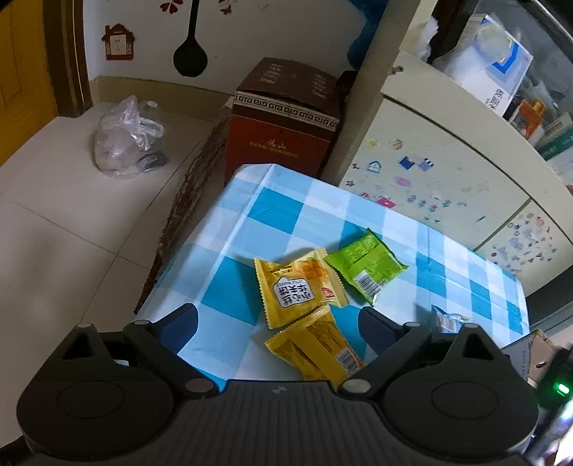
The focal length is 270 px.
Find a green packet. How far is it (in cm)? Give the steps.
Pixel: (365, 267)
Opposite edges: (347, 245), (385, 284)
Size in pixels = √((385 − 347)² + (284 − 245)²) = 54 px
Actual size ≈ 5.9 cm
Depth = focal length × actual size ÷ size in pixels = 270 × 5.9 ÷ 54 = 29.5 cm
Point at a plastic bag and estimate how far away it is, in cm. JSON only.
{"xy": [125, 138], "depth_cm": 53.6}
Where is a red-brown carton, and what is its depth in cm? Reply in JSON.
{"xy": [283, 118], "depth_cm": 47.3}
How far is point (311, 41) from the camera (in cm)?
56.6
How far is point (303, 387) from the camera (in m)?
0.06
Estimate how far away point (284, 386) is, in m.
0.06
